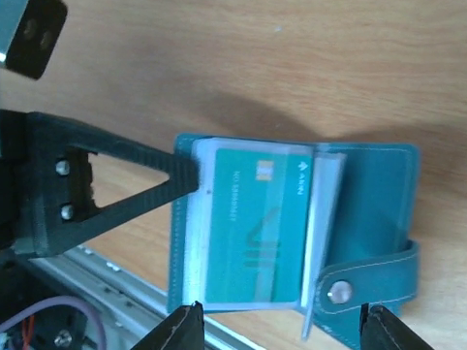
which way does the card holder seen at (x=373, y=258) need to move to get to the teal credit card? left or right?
Left
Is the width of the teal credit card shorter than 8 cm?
Yes
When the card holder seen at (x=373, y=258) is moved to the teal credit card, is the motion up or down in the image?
Up
